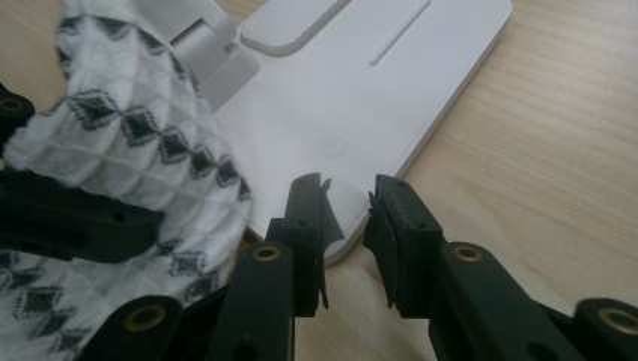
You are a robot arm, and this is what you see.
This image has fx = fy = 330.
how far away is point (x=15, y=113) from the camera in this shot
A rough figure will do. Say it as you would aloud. ninety-three millimetres
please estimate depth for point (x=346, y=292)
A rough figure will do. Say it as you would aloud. one hundred thirteen millimetres
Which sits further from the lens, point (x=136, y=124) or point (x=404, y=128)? point (x=404, y=128)
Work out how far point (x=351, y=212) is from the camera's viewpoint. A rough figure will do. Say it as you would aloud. one hundred four millimetres
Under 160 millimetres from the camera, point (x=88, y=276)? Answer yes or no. yes
